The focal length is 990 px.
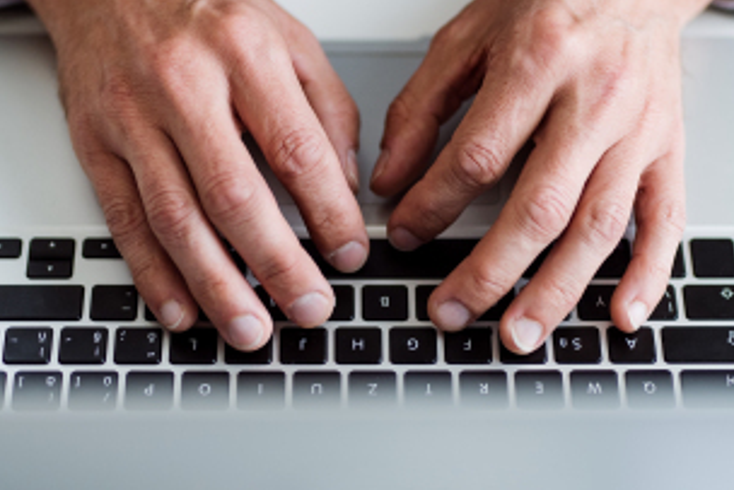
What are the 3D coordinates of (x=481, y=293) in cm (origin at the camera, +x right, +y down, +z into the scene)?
(5, 2, 46)

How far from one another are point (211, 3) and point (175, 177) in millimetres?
106

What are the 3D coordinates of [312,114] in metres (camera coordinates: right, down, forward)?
(-0.03, -0.07, 0.51)

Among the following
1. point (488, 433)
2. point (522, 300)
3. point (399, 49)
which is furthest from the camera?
point (399, 49)

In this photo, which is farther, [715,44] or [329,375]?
[715,44]

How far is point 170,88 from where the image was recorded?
52 centimetres

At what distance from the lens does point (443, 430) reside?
282 millimetres

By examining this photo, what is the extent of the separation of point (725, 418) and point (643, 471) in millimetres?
64

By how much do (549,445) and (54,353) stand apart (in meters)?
0.27

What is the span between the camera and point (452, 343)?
47 cm

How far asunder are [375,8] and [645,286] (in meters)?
0.26

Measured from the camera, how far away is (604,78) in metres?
0.52

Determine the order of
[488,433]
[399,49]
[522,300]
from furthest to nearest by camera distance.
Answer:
[399,49] > [522,300] > [488,433]

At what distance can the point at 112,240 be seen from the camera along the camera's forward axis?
51 centimetres

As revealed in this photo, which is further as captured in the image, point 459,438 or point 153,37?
point 153,37

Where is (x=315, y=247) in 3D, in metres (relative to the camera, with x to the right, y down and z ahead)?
(-0.03, 0.00, 0.51)

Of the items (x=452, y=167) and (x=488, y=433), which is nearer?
(x=488, y=433)

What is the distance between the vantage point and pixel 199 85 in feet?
1.70

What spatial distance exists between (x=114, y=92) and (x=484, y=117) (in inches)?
7.7

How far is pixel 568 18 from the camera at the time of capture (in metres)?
0.53

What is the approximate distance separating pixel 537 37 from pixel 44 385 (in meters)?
0.30

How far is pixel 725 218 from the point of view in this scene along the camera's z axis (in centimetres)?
52

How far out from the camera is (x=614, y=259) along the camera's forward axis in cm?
50
